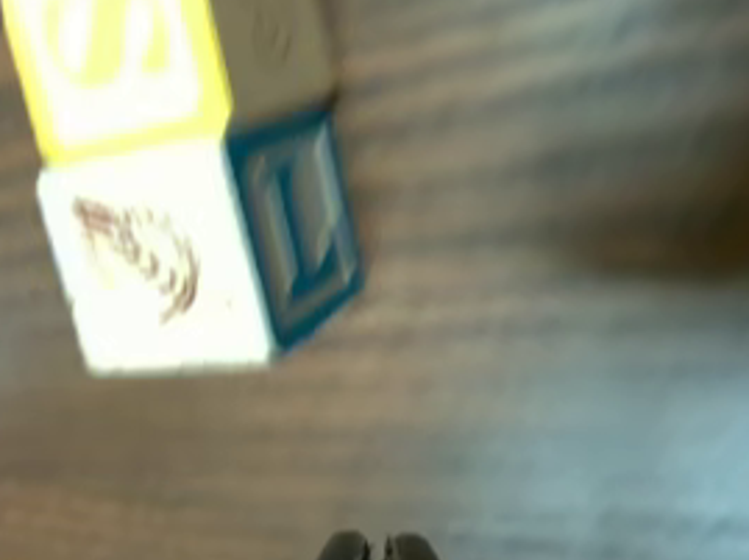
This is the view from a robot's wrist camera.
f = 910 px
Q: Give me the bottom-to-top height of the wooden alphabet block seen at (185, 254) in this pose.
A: As it sits, the wooden alphabet block seen at (185, 254) is 31 mm tall.
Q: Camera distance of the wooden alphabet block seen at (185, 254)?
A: Seen from the camera, the wooden alphabet block seen at (185, 254) lies at a depth of 115 mm.
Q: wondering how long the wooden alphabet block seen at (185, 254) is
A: The physical length of the wooden alphabet block seen at (185, 254) comes to roughly 42 mm.
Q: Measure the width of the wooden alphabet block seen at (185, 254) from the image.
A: To fit around the wooden alphabet block seen at (185, 254), the fingers should spread 29 mm.
